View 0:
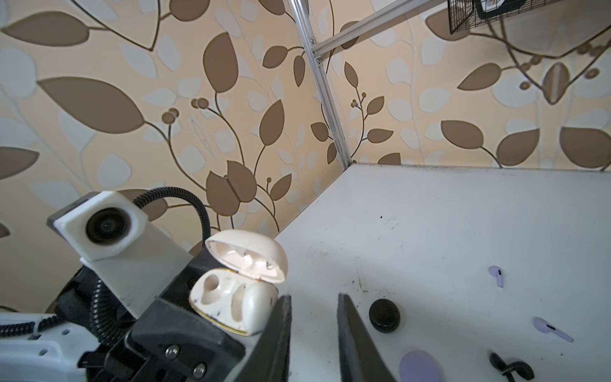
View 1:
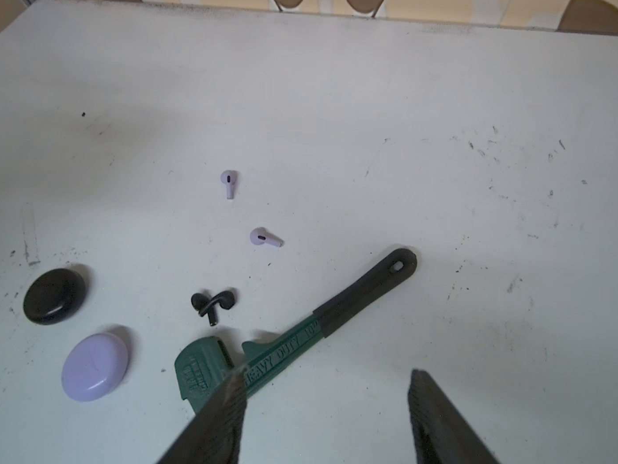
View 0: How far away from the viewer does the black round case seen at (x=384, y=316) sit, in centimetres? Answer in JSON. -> {"value_cm": 34.6}
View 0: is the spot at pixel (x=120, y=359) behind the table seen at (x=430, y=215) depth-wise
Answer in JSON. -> {"value": false}
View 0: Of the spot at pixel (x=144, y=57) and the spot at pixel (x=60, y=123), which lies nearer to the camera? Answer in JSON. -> {"value": "spot at pixel (x=60, y=123)"}
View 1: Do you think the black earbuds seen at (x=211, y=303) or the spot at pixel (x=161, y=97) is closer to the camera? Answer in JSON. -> {"value": "black earbuds seen at (x=211, y=303)"}
